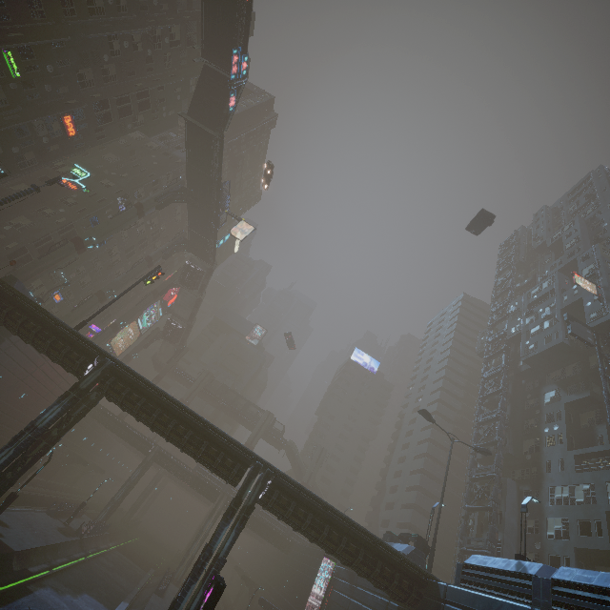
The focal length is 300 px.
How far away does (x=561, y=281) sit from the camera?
148ft

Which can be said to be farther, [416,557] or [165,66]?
[165,66]

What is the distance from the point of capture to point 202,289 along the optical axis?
5869cm

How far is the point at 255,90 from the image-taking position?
2655 inches

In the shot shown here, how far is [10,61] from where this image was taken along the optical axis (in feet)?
84.7

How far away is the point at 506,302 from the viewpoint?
5559cm

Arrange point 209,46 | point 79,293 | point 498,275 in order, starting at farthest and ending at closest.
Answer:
point 498,275 > point 79,293 > point 209,46

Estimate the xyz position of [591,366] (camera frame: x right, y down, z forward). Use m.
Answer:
(33.48, 7.19, 35.66)

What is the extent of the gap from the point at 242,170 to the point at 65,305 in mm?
44850

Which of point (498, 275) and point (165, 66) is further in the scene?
point (498, 275)

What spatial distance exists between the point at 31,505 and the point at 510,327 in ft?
222

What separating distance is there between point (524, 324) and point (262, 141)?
219ft

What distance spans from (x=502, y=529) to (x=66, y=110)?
6334 cm

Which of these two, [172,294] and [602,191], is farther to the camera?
[172,294]

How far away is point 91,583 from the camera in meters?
28.7

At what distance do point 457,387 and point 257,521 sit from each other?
4724 centimetres

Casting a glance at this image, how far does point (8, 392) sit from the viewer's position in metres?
32.9

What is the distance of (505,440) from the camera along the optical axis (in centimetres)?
3884

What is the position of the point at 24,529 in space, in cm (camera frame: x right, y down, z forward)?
(-2412, 1928, 2620)

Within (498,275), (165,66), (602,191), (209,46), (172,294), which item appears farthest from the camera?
(172,294)

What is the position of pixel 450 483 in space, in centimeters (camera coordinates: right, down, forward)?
(2597, 3193, 5450)

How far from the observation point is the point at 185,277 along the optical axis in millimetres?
56562

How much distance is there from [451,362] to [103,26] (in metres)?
78.3
